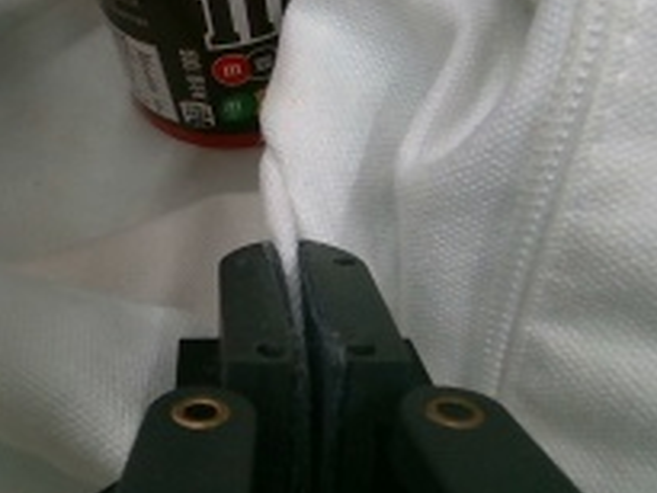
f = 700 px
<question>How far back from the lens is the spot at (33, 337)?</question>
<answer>Roughly 10.5 centimeters.</answer>
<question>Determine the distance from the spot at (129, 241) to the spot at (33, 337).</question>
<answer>Roughly 5.9 centimeters in a straight line.</answer>
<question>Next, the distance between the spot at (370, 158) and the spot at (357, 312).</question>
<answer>Roughly 3.7 centimeters.</answer>
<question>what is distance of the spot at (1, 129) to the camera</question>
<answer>Somewhere near 18.9 centimeters.</answer>
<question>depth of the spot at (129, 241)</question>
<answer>The depth is 16.2 centimeters.</answer>
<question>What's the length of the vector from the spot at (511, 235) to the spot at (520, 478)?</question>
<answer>~3.6 centimeters</answer>
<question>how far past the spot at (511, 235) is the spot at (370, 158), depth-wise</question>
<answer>Around 2.4 centimeters deeper.</answer>
